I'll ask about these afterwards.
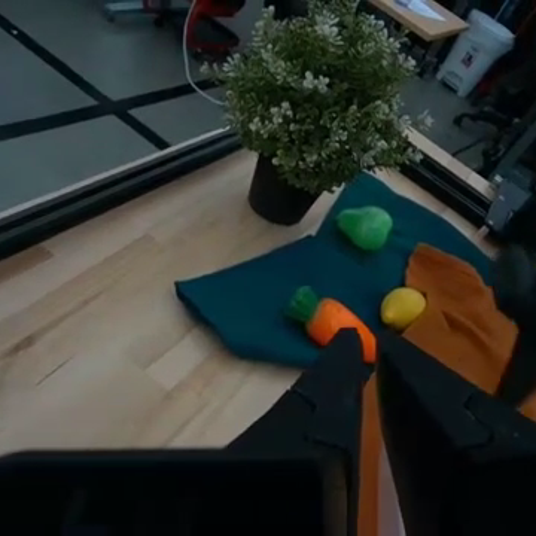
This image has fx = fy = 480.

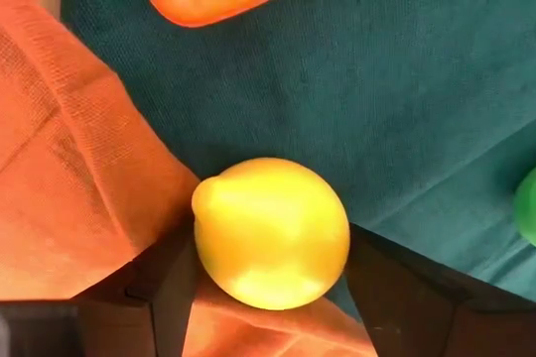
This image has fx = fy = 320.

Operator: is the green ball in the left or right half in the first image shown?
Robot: right
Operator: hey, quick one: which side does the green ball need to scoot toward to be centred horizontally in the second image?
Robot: left
